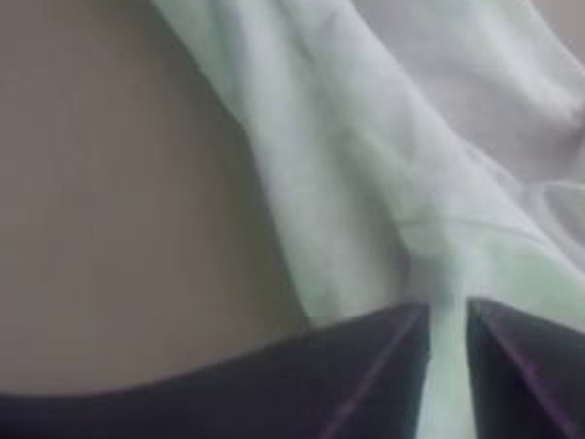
camera depth of the surface at (391, 179) = 20.8cm
closer one (the surface at (30, 228), the surface at (395, 267)) = the surface at (395, 267)
the surface at (111, 78) distance from lens = 29.3cm
foreground pick, the surface at (88, 162) vs the surface at (315, 237) = the surface at (315, 237)
camera-to-surface at (412, 135) distance = 20.9cm
true distance the surface at (88, 162) to the surface at (315, 237) = 12.0cm
